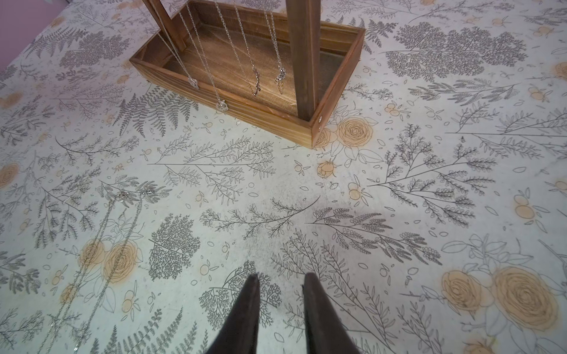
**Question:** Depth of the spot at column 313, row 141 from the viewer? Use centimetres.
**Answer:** 21.8 cm

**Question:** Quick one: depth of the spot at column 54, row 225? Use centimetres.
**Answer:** 24.3 cm

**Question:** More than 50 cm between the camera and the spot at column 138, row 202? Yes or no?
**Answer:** no

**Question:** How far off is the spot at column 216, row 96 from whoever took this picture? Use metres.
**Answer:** 0.242 m

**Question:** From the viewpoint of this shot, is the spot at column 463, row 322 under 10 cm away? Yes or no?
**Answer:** no

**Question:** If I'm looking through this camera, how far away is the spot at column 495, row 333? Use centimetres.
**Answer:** 14.3 cm

